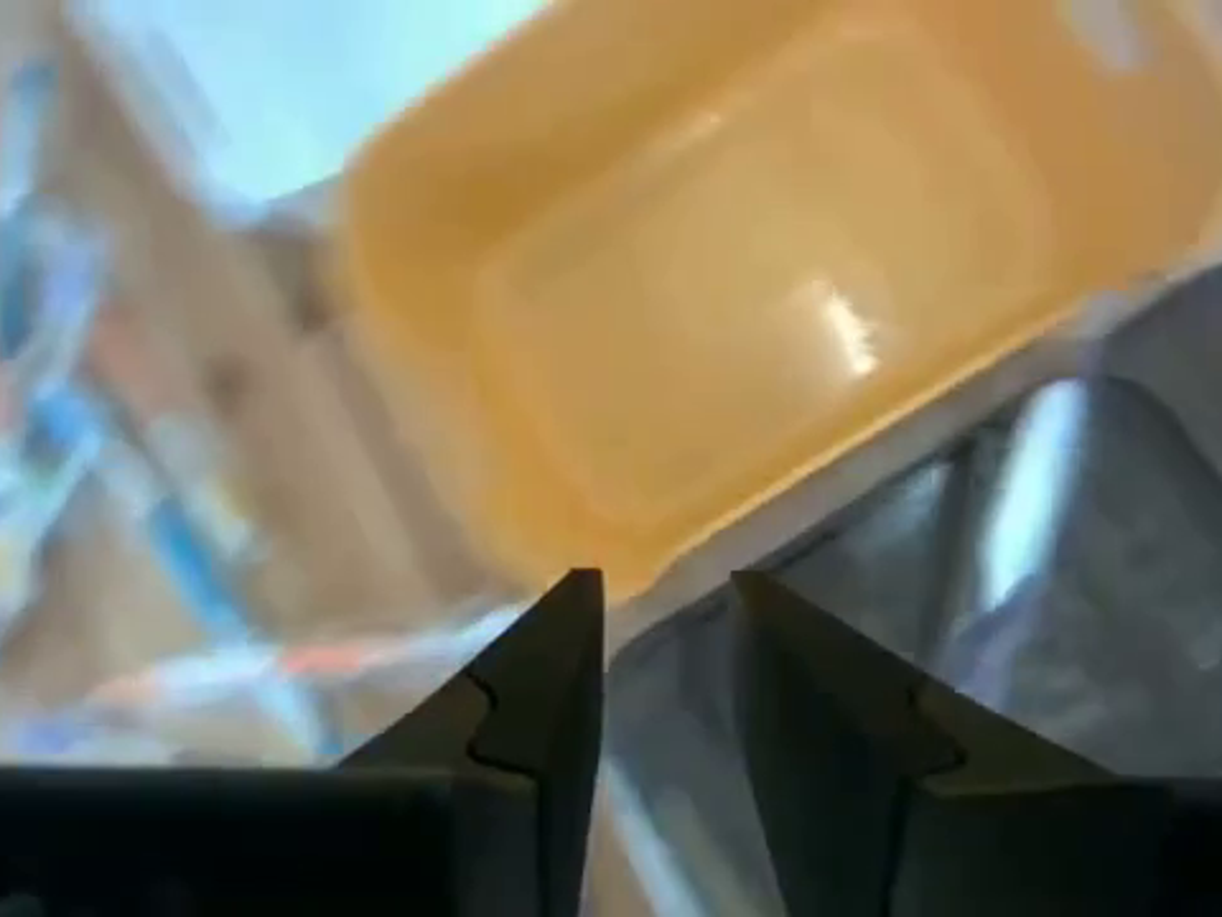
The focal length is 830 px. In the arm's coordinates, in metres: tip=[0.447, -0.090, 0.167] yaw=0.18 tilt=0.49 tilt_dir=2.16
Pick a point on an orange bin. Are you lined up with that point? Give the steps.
Orange bin: at (737, 212)
Where the gripper would land: (730, 562)
Error right in the image ~ 0.005 m
Error up in the image ~ 0.117 m
Image right, in the arm's axes = (cos(yaw), sin(yaw)) = (cos(0.18), sin(0.18)) = (0.984, 0.179)
Image up, in the arm's axes = (-sin(yaw), cos(yaw)) = (-0.179, 0.984)
Move = error right * image right + error up * image up = 0.005 * (0.984, 0.179) + 0.117 * (-0.179, 0.984) = (-0.016, 0.116) m
New position = tip + move = (0.447, -0.090) + (-0.016, 0.116) = (0.431, 0.026) m
Distance to move = sqrt((-0.016)**2 + 0.116**2) = 0.117 m
Lined up (within 0.02 m)? 0.117 >= 0.02, so no
